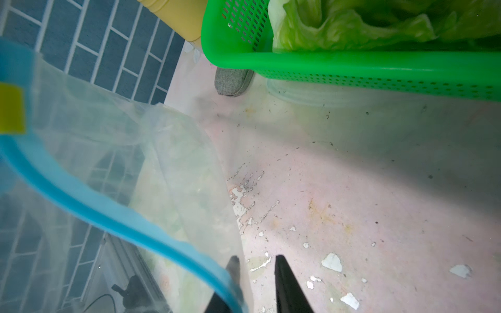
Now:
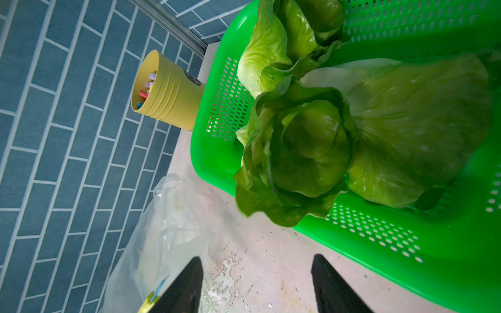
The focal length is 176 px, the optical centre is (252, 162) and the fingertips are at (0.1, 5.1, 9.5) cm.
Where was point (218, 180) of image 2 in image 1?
[242, 57]
